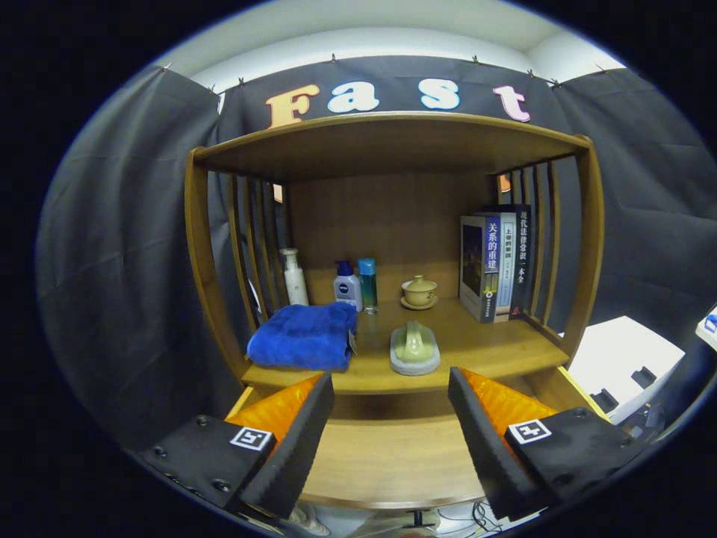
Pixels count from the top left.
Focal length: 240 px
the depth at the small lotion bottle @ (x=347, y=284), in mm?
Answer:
569 millimeters.
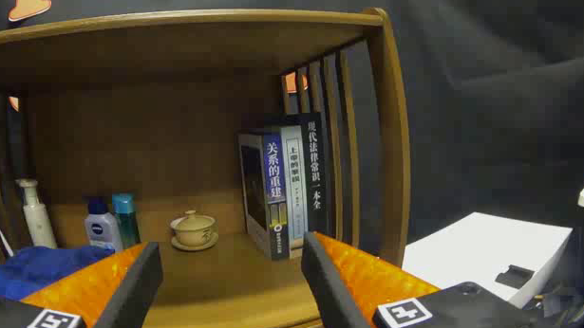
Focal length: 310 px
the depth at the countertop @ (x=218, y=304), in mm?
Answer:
396 millimeters.
